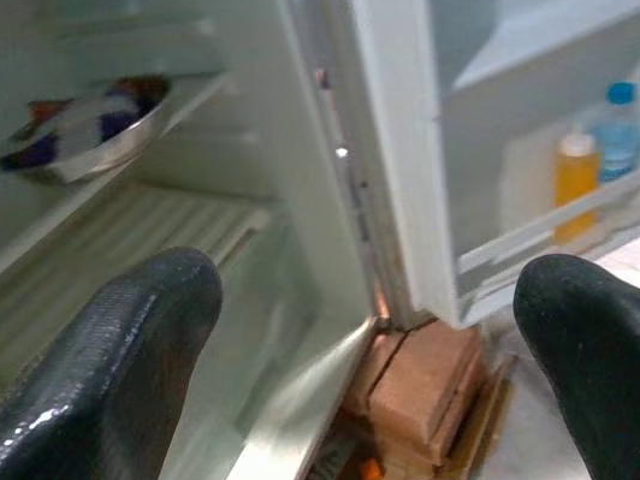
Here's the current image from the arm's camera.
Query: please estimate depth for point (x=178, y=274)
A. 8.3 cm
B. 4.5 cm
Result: A. 8.3 cm
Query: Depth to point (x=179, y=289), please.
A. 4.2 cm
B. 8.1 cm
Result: B. 8.1 cm
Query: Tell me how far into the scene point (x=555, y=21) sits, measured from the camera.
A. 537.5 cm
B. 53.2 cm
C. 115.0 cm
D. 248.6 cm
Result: B. 53.2 cm
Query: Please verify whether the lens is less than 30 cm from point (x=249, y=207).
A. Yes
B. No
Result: B. No
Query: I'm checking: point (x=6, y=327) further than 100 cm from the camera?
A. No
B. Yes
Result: A. No
